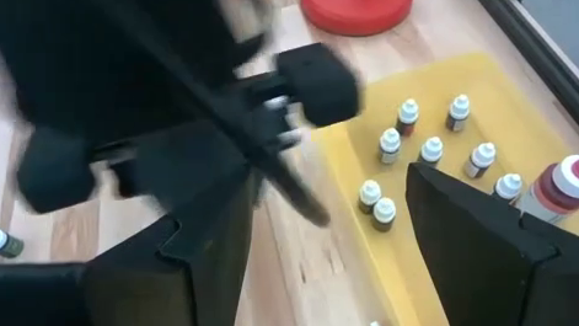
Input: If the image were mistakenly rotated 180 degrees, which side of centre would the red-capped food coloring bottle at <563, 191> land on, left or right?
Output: left
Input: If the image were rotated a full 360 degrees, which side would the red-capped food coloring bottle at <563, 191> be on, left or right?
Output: right
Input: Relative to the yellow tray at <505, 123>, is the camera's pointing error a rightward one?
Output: no
